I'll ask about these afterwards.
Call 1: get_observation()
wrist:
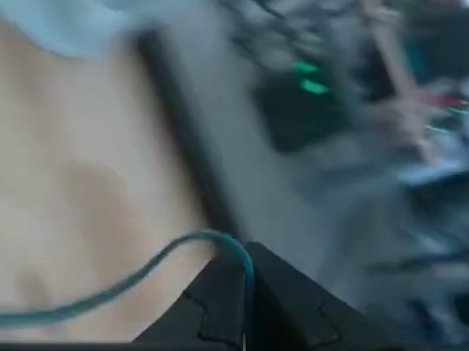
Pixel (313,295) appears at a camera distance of eight centimetres.
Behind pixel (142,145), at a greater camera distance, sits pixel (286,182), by two hundred forty-eight centimetres.
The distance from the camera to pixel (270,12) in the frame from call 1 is two hundred sixty-three centimetres.
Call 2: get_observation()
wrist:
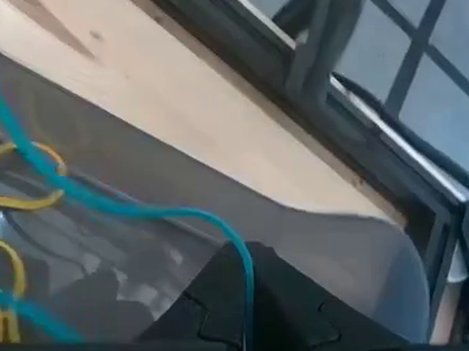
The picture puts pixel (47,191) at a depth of seventeen centimetres.
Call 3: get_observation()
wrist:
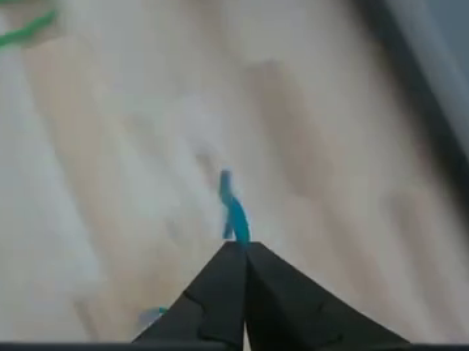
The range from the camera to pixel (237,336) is six centimetres.
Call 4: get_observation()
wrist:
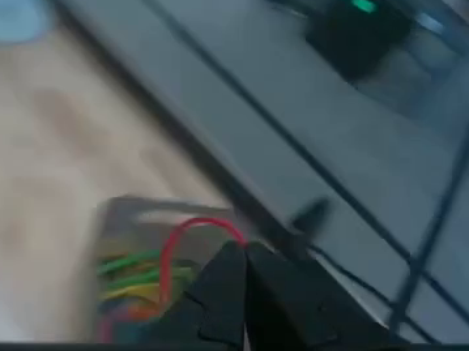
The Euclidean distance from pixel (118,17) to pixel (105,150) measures one hundred seventy-four centimetres.
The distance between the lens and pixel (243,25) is two hundred forty-four centimetres.
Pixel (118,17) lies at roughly one hundred ninety-six centimetres from the camera.
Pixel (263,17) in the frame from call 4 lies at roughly two hundred sixty-one centimetres from the camera.
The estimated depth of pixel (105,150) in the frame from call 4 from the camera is forty-three centimetres.
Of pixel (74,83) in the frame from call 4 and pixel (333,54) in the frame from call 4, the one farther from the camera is pixel (333,54) in the frame from call 4.
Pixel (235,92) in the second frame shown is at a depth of twenty-three centimetres.
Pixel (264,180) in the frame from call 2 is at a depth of twenty-two centimetres.
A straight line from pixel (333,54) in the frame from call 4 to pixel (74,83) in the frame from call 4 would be two hundred forty-one centimetres long.
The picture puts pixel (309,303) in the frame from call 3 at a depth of seven centimetres.
